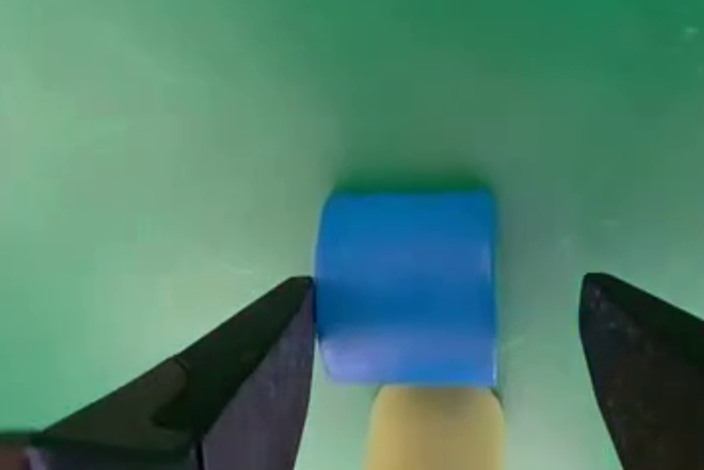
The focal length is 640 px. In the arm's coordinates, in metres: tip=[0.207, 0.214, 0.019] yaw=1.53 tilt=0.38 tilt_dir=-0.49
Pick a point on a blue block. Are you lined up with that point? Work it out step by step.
Blue block: pixel (406, 285)
Spot straight below the gripper: (444, 299)
Gap right in the picture ~ -0.006 m
Gap up in the picture ~ 0.005 m
Picture right, in the arm's axes = (cos(yaw), sin(yaw)) = (cos(1.53), sin(1.53)) = (0.041, 0.999)
Picture up, in the arm's axes = (-sin(yaw), cos(yaw)) = (-0.999, 0.041)
Move = gap right * picture right + gap up * picture up = -0.006 * (0.041, 0.999) + 0.005 * (-0.999, 0.041) = (-0.005, -0.006) m
Target = tip + move = (0.207, 0.214) + (-0.005, -0.006) = (0.202, 0.208) m
Length of the move = sqrt((-0.005)**2 + (-0.006)**2) = 0.008 m
Lined up (within 0.02 m)? 0.008 < 0.02, so yes
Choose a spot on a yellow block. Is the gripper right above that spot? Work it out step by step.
Yellow block: pixel (426, 467)
Spot straight below the gripper: (444, 299)
Gap right in the picture ~ 0.000 m
Gap up in the picture ~ -0.030 m
Picture right, in the arm's axes = (cos(yaw), sin(yaw)) = (cos(1.53), sin(1.53)) = (0.041, 0.999)
Picture up, in the arm's axes = (-sin(yaw), cos(yaw)) = (-0.999, 0.041)
Move = gap right * picture right + gap up * picture up = 0.000 * (0.041, 0.999) + (-0.030) * (-0.999, 0.041) = (0.030, -0.001) m
Target = tip + move = (0.207, 0.214) + (0.030, -0.001) = (0.237, 0.213) m
Length of the move = sqrt(0.030**2 + (-0.001)**2) = 0.030 m
Lined up (within 0.02 m)? 0.030 >= 0.02, so no
